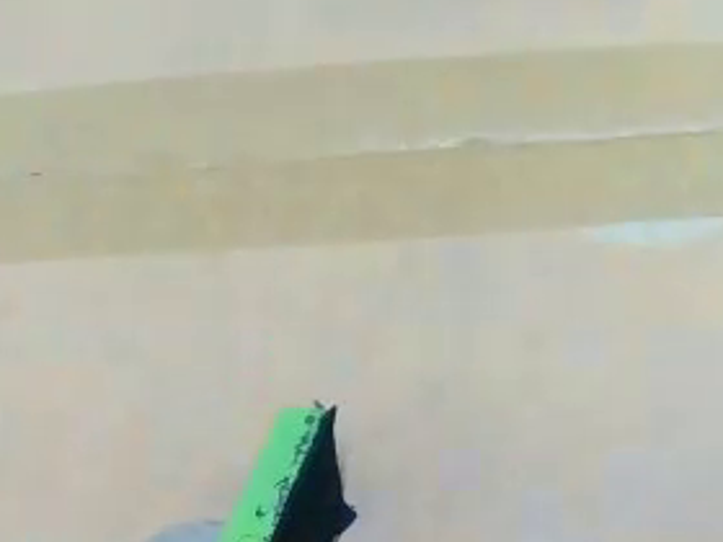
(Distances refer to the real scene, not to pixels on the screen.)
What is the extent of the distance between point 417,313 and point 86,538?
0.073 m

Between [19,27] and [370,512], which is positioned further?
[19,27]

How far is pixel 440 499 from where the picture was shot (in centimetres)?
15.3

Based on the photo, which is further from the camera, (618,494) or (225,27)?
(225,27)

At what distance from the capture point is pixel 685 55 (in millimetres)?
192

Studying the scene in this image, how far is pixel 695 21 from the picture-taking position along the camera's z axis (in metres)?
0.197

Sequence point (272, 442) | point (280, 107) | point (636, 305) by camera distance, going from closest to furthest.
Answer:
point (272, 442), point (636, 305), point (280, 107)

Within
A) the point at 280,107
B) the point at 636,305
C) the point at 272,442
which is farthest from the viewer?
the point at 280,107

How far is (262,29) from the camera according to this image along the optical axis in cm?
21.5

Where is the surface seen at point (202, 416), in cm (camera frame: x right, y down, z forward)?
(-2.9, 2.6, 16.7)

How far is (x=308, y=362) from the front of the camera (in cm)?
16.9

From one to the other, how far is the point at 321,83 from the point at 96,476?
0.314ft

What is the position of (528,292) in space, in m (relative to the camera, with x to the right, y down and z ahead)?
(0.030, 0.004, 0.170)

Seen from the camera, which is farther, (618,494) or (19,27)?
(19,27)

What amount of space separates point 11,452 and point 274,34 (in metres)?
0.110

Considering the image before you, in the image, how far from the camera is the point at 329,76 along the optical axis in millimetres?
204

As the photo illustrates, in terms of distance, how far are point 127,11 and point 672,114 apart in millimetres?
135

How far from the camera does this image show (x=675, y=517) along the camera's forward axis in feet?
0.471

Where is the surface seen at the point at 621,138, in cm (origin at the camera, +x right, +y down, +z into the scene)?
(5.2, -2.7, 18.4)

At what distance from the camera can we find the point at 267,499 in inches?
4.82

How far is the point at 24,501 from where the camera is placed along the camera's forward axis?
163mm

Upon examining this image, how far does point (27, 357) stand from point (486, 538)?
0.313 ft

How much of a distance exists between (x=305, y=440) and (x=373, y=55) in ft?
0.337
